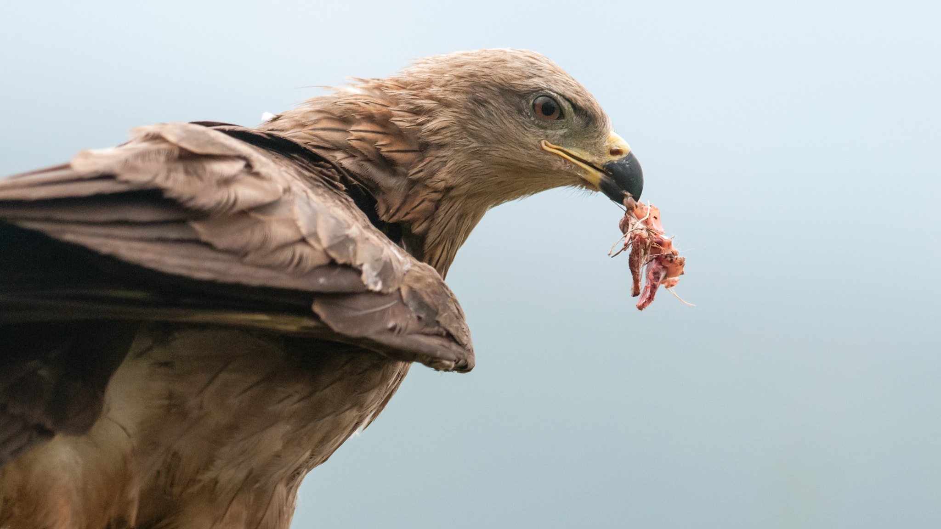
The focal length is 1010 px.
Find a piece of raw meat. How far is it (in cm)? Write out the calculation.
Position in the image: (649, 251)
Endpoints: (632, 199), (652, 301)
Apparent span = √((652 - 632)² + (301 - 199)²) = 104 px
True span ≈ 3.6 cm
Distance = focal length × true span / apparent span = 1010 × 3.6 / 104 = 35.0 cm
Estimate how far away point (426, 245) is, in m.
0.328
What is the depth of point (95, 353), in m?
0.274
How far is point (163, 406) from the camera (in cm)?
28.3
